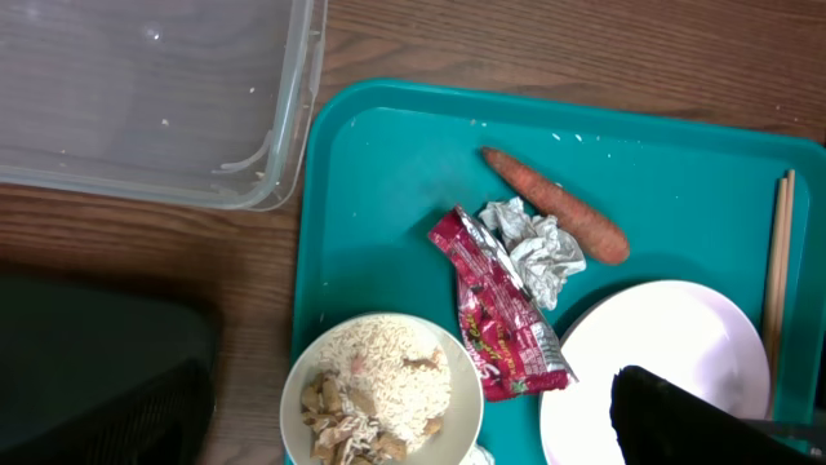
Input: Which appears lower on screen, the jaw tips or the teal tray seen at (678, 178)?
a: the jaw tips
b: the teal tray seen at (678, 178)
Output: a
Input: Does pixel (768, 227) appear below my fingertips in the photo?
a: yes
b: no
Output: b
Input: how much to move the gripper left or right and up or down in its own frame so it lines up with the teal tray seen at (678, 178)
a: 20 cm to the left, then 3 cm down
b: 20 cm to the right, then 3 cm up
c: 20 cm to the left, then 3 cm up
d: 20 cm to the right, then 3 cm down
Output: d
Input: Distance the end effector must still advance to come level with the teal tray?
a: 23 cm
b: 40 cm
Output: a
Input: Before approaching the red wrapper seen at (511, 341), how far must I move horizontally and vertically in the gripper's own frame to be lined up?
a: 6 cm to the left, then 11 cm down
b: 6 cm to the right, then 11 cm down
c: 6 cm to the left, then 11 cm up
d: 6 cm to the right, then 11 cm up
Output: b
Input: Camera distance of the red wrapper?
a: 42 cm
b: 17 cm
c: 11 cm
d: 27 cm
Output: d
